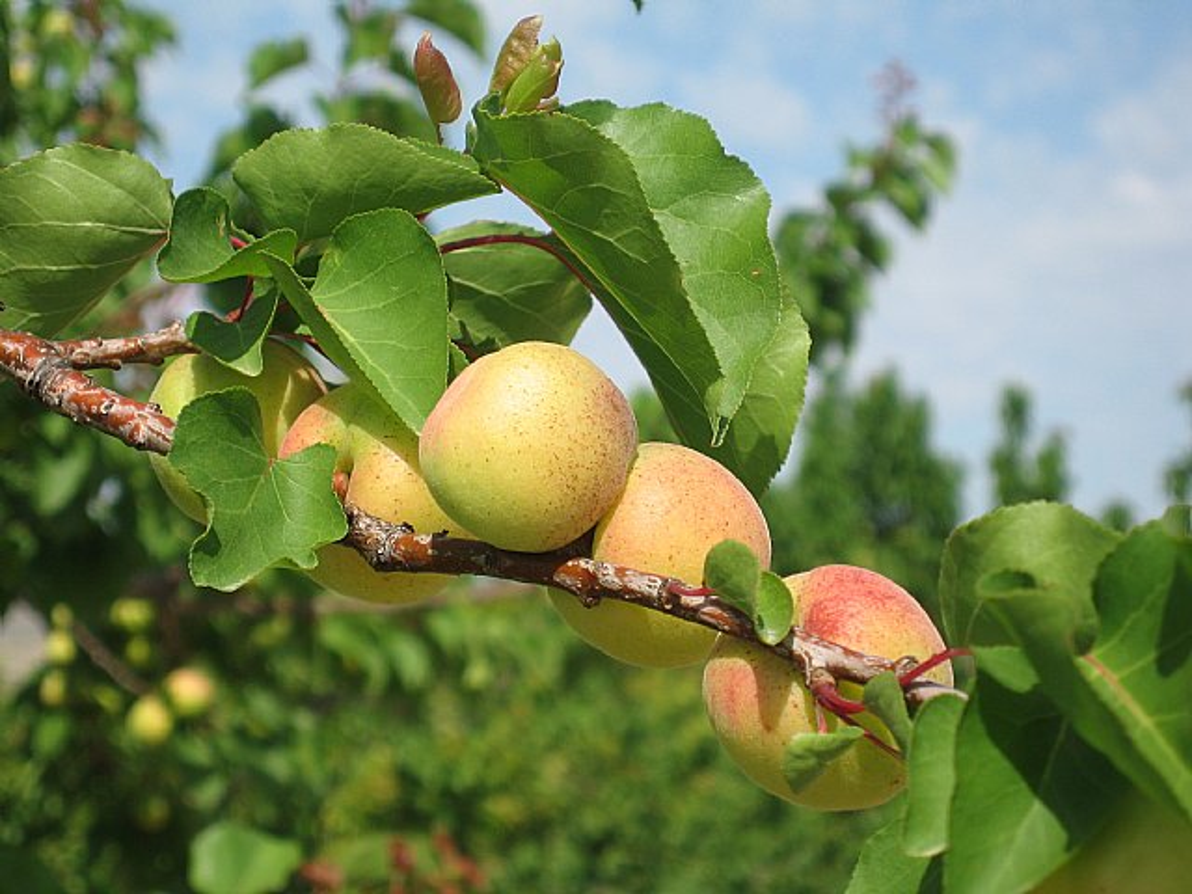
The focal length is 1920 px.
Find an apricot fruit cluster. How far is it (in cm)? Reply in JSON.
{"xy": [609, 492], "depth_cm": 35.9}
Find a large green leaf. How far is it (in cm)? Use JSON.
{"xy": [669, 263], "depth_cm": 35.2}
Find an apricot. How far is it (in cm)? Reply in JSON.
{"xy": [786, 703], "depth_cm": 34.4}
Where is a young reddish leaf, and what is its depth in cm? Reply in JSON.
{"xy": [436, 82], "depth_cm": 38.9}
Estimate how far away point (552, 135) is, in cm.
35.1
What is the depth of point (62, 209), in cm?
39.0
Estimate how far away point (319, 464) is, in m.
0.360
